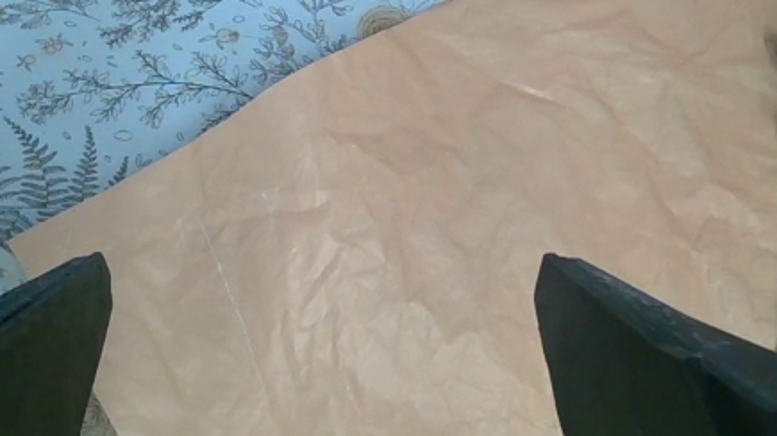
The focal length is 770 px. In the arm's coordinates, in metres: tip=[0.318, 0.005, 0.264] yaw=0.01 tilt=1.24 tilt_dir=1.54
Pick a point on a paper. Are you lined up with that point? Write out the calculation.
Paper: at (567, 117)
Spot straight below the gripper: (260, 388)
Error right in the picture ≈ 0.172 m
Error up in the picture ≈ 0.155 m
Picture right, in the arm's axes = (cos(yaw), sin(yaw)) = (cos(0.01), sin(0.01)) = (1.000, 0.010)
Picture up, in the arm's axes = (-sin(yaw), cos(yaw)) = (-0.010, 1.000)
Move = error right × picture right + error up × picture up = 0.172 × (1.000, 0.010) + 0.155 × (-0.010, 1.000) = (0.170, 0.157) m
New position = tip + move = (0.318, 0.005) + (0.170, 0.157) = (0.488, 0.162) m
Length of the move = √(0.170² + 0.157²) = 0.231 m
Lined up (within 0.02 m)? 0.231 ≥ 0.02, so no
